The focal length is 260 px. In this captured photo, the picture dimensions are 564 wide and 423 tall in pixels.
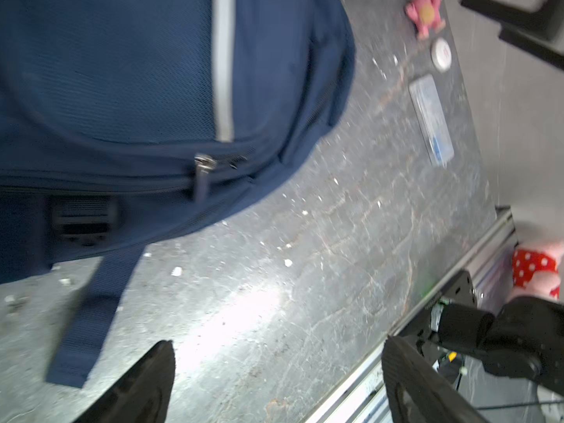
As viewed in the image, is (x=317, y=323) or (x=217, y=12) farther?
(x=317, y=323)

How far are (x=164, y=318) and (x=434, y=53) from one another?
1.717ft

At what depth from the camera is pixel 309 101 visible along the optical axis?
9.28 inches

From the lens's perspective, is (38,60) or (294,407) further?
(294,407)

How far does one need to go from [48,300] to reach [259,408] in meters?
0.202

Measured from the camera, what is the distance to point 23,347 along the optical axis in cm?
17.8

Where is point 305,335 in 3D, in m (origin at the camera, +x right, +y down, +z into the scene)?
(0.025, 0.127, 0.287)

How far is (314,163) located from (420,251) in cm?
21.9

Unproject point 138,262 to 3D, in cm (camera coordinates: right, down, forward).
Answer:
(-11.6, 3.9, 21.1)

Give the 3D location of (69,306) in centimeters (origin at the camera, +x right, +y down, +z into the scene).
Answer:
(-15.7, 6.5, 19.1)

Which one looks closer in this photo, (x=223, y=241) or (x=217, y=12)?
(x=217, y=12)

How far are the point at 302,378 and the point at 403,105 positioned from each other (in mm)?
371

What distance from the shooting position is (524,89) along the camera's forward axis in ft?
1.515

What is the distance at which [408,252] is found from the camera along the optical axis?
38.1 centimetres

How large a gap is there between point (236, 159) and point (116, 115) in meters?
0.077

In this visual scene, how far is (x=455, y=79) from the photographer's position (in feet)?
1.537

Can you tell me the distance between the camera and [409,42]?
1.335 feet

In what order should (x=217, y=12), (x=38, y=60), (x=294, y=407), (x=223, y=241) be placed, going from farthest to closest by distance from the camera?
(x=294, y=407)
(x=223, y=241)
(x=217, y=12)
(x=38, y=60)

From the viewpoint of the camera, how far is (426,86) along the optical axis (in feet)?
1.374

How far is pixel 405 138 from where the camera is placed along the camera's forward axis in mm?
390

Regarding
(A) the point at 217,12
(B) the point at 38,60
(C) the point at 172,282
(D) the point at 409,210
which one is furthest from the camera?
(D) the point at 409,210

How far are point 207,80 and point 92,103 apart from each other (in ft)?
0.199

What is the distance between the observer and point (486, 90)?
0.501 meters
